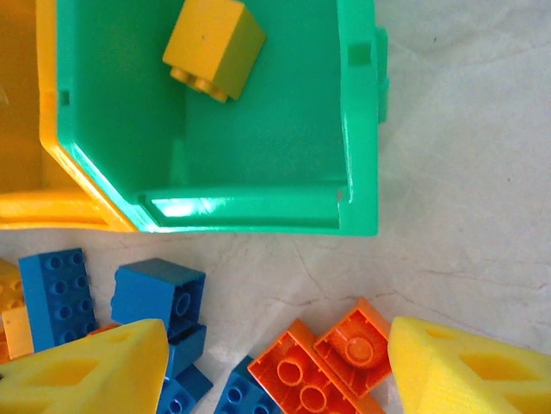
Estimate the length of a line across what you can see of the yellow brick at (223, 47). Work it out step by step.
Actual size: about 4.3 cm
Opposite edges: (175, 26), (254, 62)
Apparent size = sqrt((254 - 175)^2 + (62 - 26)^2) = 87 px
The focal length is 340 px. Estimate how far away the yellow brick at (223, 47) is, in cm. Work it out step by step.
Depth = focal length * actual size / apparent size = 340 * 4.3 / 87 = 16.8 cm
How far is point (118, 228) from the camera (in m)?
0.179
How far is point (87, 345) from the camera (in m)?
0.074
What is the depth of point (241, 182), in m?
0.190
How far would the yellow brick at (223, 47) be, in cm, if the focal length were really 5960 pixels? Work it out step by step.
Depth = focal length * actual size / apparent size = 5960 * 4.3 / 87 = 294.6 cm
